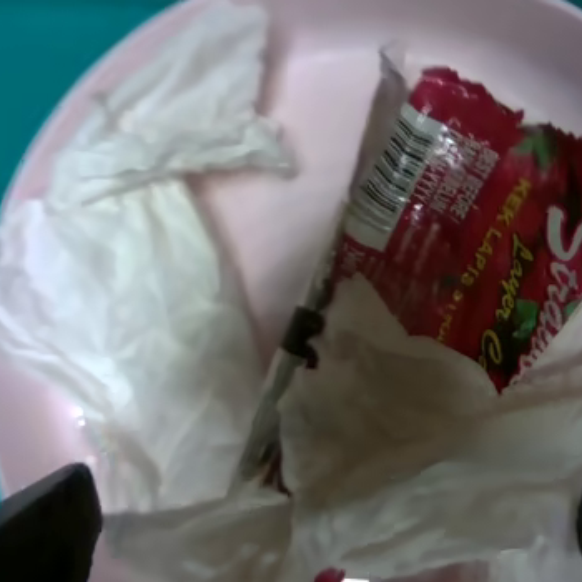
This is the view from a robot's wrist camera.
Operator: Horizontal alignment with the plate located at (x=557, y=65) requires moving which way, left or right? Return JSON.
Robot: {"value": "right"}
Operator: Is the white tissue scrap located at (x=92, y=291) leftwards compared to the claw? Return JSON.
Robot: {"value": true}
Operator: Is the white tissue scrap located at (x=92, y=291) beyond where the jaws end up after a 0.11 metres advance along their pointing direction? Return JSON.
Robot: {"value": false}
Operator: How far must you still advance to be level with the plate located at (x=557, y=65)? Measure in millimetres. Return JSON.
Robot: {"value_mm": 50}
